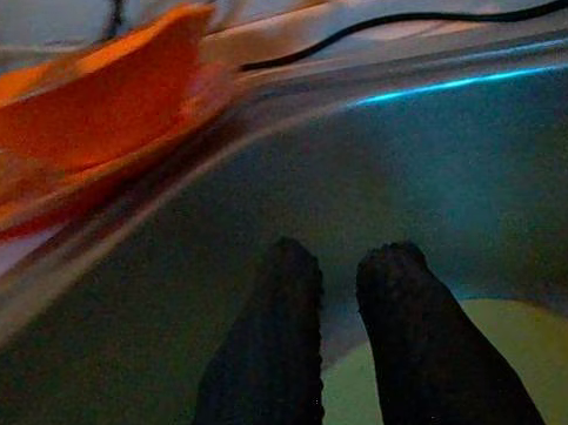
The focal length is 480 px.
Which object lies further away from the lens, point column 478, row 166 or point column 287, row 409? point column 478, row 166
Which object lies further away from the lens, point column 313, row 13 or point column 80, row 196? point column 313, row 13
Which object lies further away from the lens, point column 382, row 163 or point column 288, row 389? point column 382, row 163
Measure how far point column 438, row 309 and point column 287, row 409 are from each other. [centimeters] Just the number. 3.0
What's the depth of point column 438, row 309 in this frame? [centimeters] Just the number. 7.5
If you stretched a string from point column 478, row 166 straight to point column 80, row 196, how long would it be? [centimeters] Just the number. 21.2
